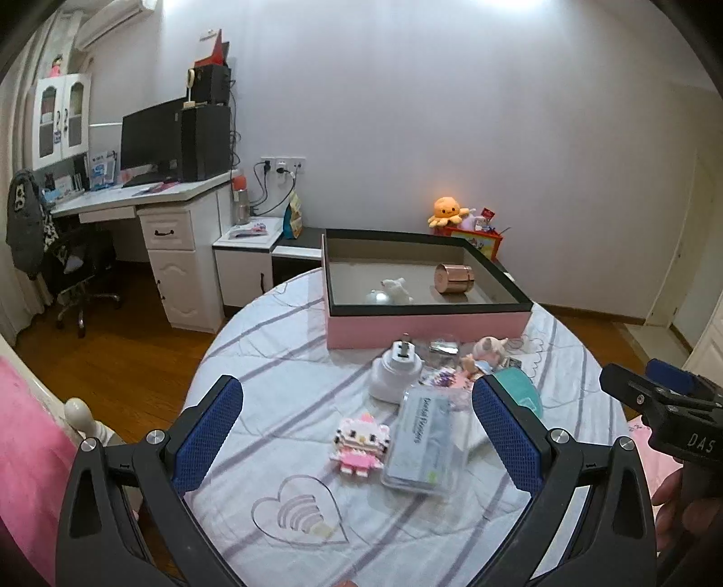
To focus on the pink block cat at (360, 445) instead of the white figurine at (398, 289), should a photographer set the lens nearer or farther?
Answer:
nearer
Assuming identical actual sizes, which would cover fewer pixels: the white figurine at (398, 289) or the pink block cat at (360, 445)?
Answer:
the white figurine
